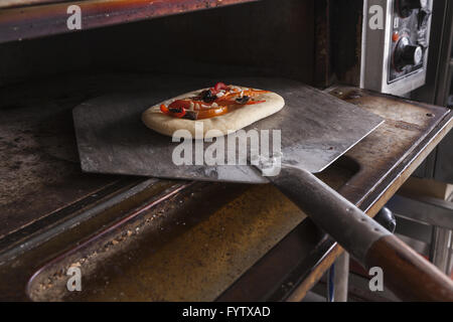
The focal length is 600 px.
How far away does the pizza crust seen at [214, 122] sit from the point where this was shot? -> 83.3 cm
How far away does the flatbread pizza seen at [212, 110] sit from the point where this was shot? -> 86.3 cm
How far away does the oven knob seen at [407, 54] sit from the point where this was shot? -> 100.6 cm
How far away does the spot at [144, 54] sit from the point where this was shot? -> 135.0 cm
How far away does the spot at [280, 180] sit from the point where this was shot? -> 68.6 cm
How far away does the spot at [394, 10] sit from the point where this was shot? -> 97.3 cm
